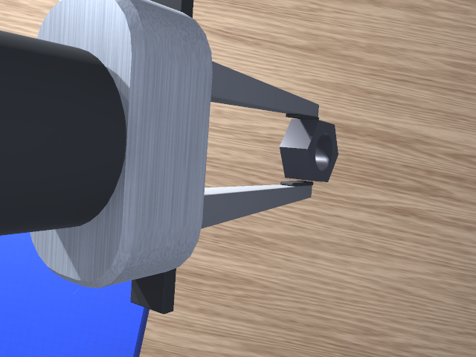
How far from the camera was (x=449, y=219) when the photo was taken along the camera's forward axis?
3.849 feet

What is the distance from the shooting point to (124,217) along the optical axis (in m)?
0.138

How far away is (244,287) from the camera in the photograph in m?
1.164

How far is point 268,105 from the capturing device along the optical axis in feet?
0.724

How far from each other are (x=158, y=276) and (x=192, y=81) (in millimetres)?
71

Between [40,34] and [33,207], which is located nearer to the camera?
[33,207]

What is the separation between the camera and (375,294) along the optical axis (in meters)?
1.160

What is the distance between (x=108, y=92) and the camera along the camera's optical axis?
130mm

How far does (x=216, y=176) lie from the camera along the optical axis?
3.888 feet

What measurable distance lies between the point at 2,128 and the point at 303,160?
0.173m

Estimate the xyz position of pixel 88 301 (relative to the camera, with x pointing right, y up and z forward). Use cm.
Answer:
(-14.9, -12.3, 49.6)

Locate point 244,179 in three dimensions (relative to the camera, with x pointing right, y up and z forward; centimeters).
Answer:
(1.5, -0.3, 118.4)

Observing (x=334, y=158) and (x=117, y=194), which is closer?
(x=117, y=194)

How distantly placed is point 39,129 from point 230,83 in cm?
9.6

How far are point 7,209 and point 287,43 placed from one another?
45.66 inches

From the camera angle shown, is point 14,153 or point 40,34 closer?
point 14,153

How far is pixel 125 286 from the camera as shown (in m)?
0.497

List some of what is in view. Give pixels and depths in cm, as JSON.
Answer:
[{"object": "nut", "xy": [304, 149], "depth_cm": 25.3}]
